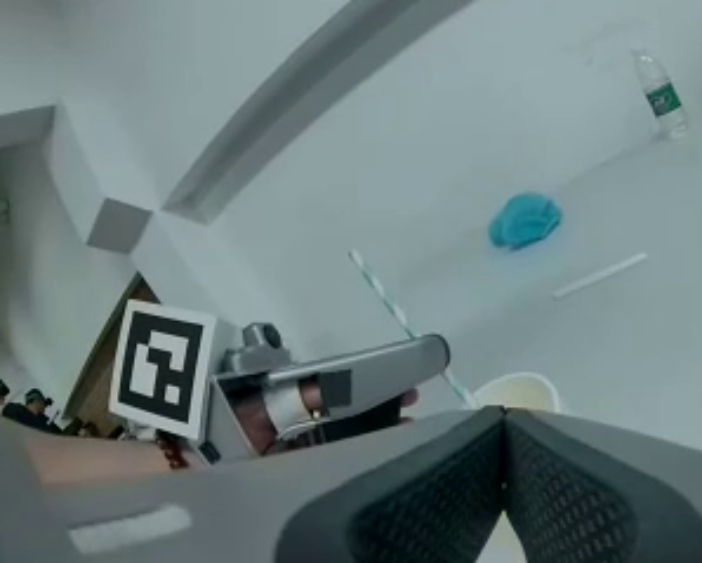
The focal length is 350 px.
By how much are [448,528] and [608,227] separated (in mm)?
522

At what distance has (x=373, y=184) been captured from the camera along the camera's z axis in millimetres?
1183

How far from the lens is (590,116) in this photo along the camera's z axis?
768mm

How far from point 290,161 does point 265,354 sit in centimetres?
115.8

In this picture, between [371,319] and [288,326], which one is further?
[288,326]

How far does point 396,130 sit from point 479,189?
319 millimetres

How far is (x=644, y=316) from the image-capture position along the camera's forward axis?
256 mm

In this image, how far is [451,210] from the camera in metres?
1.093

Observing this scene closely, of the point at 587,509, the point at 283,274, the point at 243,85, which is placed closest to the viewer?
the point at 587,509

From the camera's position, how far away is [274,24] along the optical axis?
3.186ft

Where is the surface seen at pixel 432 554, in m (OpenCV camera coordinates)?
(0.014, 0.070, 0.080)

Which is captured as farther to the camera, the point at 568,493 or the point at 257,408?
the point at 257,408

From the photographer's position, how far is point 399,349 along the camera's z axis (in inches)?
8.38

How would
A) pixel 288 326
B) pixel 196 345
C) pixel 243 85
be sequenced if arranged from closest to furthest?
pixel 196 345, pixel 243 85, pixel 288 326

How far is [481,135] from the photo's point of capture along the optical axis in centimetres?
94.6

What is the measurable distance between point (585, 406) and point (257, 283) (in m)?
1.520

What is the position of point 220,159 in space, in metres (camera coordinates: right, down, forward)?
(-0.530, -0.456, 1.437)

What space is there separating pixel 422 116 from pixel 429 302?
1.989 ft

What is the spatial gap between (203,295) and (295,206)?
58.0cm

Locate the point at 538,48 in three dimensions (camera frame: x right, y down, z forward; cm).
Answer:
(46.3, -65.3, 76.3)

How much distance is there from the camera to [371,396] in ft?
0.686

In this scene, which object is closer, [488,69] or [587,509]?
[587,509]

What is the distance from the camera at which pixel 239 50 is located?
106.6 cm
